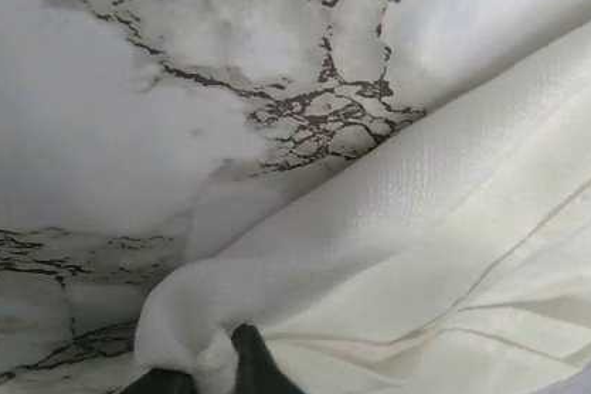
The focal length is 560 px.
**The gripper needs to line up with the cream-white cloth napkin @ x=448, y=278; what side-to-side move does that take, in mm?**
Around 81 mm to the right.

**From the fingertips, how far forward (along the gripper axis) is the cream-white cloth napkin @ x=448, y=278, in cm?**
4.6 cm in the pointing direction.

